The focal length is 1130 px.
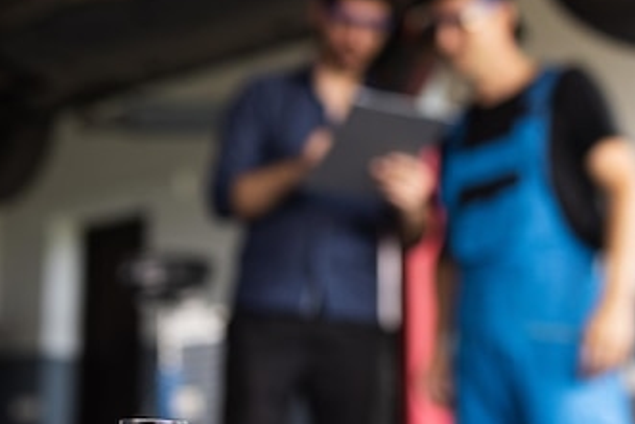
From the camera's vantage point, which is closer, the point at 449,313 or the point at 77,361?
the point at 449,313

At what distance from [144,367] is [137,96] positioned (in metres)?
1.37

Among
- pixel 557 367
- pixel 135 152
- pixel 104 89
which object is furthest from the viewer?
pixel 135 152

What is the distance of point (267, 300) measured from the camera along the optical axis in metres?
2.00

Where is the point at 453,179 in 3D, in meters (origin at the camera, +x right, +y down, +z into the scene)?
(0.22, -0.05, 1.88)

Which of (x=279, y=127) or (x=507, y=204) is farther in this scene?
(x=279, y=127)

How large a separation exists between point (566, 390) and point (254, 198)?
0.68 m

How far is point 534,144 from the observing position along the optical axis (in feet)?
5.84

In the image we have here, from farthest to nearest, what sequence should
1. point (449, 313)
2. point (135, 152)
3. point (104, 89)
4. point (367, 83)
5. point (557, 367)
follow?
point (135, 152), point (104, 89), point (367, 83), point (449, 313), point (557, 367)

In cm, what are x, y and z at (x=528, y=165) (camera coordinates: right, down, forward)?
(32, -7, 177)

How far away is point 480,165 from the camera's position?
1834 mm

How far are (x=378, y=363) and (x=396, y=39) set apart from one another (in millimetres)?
888

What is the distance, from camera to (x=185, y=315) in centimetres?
549

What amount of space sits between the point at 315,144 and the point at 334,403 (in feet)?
1.56

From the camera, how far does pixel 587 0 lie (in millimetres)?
2800

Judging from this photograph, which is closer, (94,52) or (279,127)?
(279,127)

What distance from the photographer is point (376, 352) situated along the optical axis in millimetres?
2032

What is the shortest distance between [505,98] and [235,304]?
0.60m

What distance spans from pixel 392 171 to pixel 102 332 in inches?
182

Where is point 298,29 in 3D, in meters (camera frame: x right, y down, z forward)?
(-0.06, -0.56, 3.53)

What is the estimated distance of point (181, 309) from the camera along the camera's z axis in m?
5.49

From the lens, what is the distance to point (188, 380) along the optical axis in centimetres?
535

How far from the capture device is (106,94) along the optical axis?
4241 mm
